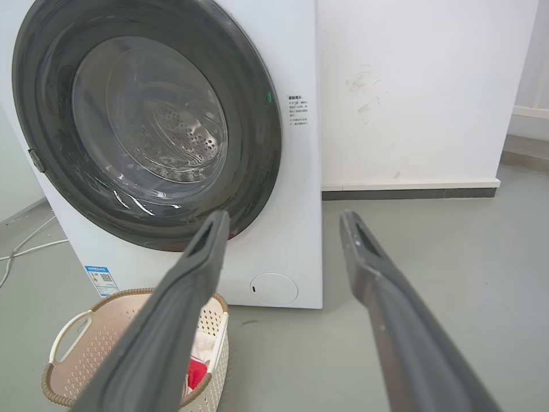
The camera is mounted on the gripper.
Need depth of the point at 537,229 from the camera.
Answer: The range from the camera to the point at 537,229 is 872 mm.
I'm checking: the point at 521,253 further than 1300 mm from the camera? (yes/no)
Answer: no
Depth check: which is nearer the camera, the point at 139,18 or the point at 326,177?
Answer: Weighing the point at 139,18 against the point at 326,177 for camera distance, the nearer is the point at 139,18.
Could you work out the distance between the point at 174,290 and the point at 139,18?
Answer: The point at 174,290 and the point at 139,18 sit about 467 mm from each other.
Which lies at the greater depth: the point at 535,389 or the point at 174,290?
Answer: Looking at the point at 535,389 and the point at 174,290, the one further back is the point at 535,389.
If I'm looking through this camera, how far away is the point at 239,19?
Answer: The point at 239,19 is at a depth of 397 mm.
